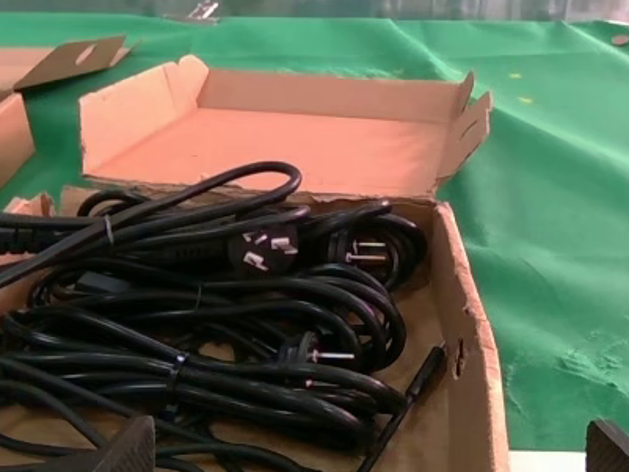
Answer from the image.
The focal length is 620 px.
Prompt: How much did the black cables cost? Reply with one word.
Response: Unknown

Prompt: Give the 3D distance separating the box wall @ 474,353 and the spot at pixel 479,372. Answer in inches. Answer in JSON.
Response: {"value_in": 0.5}

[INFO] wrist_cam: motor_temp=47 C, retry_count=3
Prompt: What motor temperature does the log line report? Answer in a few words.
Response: 47 C

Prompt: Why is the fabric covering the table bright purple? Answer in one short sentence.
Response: The fabric isn't purple; it is green.

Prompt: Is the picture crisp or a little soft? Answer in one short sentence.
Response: The picture is a little soft, with fine details slightly blurred.

Prompt: nearer the camera? the spot at pixel 573,333 or the box wall @ 474,353
Answer in JSON.
Response: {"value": "box wall @ 474,353"}

